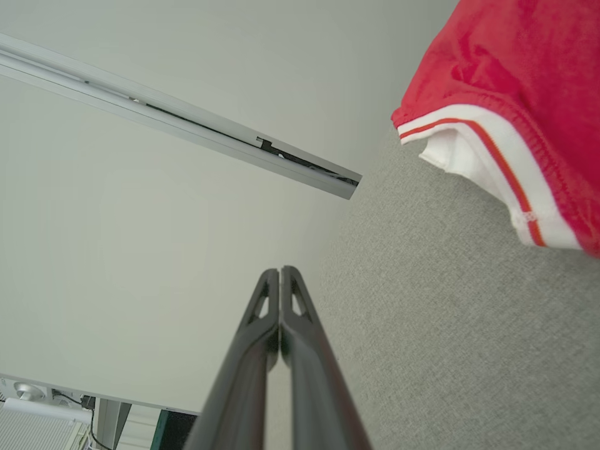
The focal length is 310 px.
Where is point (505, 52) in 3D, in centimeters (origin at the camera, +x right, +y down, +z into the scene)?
(9.7, -8.2, 15.0)

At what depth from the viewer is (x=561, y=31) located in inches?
5.23

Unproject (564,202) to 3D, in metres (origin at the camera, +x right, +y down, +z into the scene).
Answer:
(0.100, -0.009, 0.122)

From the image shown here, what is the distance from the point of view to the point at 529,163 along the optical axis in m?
0.13

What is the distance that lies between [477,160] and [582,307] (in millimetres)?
75

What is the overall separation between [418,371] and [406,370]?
1.1 centimetres

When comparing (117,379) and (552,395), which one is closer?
(552,395)

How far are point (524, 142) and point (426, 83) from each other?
3.62 inches

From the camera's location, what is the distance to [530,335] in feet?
0.49

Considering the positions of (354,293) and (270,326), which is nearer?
(270,326)

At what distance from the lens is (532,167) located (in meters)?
0.13

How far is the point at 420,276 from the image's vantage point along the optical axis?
235mm

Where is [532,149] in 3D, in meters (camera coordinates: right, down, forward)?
(0.094, -0.030, 0.129)

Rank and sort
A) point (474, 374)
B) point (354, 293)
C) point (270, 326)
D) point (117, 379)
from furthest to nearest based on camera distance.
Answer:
point (117, 379) > point (354, 293) > point (474, 374) > point (270, 326)

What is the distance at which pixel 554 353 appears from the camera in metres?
0.14

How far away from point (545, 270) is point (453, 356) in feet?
0.23

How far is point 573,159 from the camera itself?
12.3 centimetres

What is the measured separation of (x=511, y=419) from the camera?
0.15 meters

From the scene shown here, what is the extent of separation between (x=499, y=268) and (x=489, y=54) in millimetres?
112

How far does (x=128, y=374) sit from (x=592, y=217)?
1.06 metres

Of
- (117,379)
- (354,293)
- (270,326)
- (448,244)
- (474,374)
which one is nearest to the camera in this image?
(270,326)

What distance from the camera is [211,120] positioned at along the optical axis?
0.51 meters

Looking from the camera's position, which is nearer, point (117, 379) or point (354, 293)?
point (354, 293)
